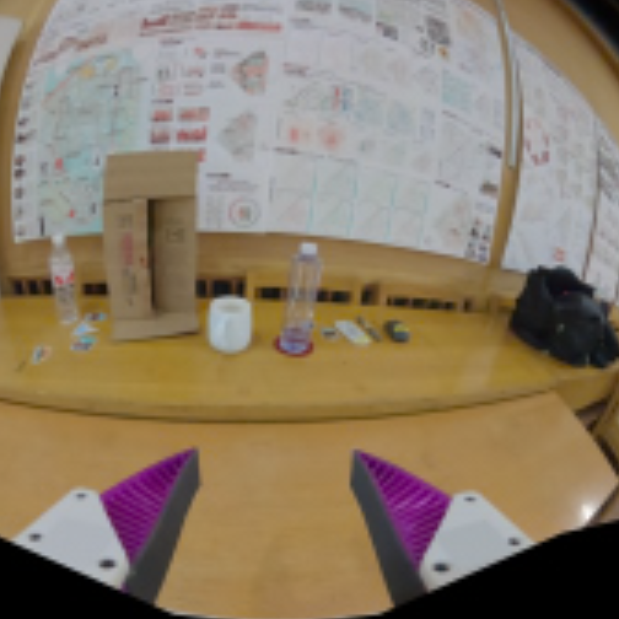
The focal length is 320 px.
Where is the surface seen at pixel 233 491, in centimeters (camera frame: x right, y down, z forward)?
(-10.7, 26.7, 41.0)

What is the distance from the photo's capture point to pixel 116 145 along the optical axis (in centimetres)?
68.8

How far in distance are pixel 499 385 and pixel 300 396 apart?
522 millimetres

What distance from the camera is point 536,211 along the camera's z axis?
1044mm

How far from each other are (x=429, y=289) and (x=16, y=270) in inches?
57.37

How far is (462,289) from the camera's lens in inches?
44.65

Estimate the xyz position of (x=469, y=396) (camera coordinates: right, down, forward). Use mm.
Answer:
(377, 191, 663)

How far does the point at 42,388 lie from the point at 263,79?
2.977ft

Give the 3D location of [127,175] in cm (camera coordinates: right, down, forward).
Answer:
(-38.0, -29.9, 56.8)

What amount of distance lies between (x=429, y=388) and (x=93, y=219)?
989 mm

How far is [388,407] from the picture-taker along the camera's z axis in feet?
1.994

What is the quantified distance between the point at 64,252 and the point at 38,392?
0.345 metres

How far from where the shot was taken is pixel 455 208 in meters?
0.969

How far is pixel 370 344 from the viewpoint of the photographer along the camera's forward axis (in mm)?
790

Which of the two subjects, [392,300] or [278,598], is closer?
[278,598]

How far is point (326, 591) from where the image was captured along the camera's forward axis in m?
0.284

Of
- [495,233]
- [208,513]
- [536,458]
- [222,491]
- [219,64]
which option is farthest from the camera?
[495,233]

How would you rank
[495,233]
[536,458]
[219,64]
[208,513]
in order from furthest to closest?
1. [495,233]
2. [219,64]
3. [536,458]
4. [208,513]

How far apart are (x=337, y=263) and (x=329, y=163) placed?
1.011 ft

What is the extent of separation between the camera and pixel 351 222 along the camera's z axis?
0.932 metres

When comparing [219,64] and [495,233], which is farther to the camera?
[495,233]

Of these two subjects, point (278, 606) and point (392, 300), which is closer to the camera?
point (278, 606)

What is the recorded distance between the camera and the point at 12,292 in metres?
0.778
